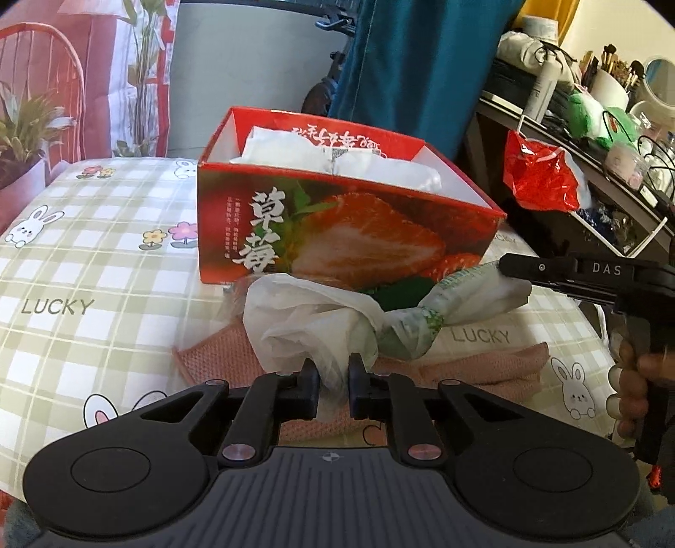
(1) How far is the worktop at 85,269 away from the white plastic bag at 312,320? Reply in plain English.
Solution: Approximately 297 mm.
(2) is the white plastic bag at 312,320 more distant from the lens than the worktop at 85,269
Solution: nope
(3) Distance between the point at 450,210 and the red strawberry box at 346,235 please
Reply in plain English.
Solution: It comes to 104 mm.
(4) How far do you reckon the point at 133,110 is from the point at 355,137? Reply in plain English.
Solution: approx 656 mm
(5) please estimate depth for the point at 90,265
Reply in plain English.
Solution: About 273 mm.
